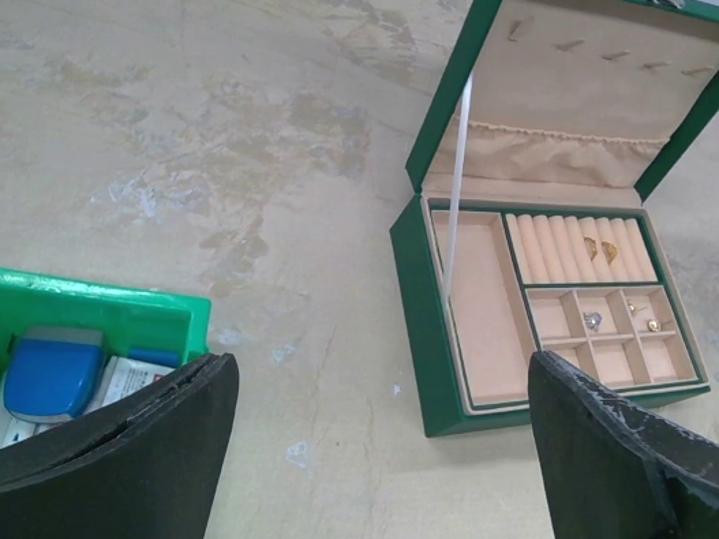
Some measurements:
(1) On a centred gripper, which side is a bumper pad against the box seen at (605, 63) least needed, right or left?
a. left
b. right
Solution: a
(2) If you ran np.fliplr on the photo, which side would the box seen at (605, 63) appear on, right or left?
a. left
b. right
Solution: a
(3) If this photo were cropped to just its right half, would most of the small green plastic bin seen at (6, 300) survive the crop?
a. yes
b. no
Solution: b
